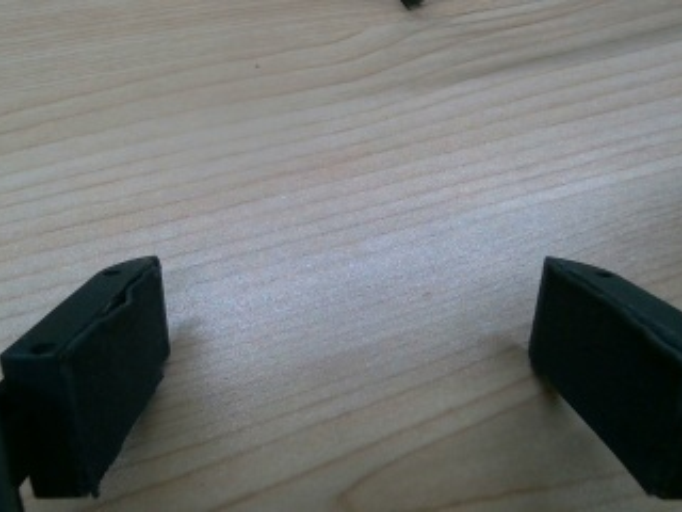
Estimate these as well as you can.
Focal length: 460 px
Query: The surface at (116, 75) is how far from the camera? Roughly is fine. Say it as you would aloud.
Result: Fourteen centimetres
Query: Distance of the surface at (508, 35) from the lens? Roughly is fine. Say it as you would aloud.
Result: Sixteen centimetres
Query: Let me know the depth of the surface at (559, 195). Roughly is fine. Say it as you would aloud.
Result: Thirteen centimetres
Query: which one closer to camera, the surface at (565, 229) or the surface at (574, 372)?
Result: The surface at (574, 372)
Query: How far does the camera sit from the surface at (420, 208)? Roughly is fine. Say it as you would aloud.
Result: Twelve centimetres
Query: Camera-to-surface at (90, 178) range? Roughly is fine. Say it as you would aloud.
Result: Twelve centimetres
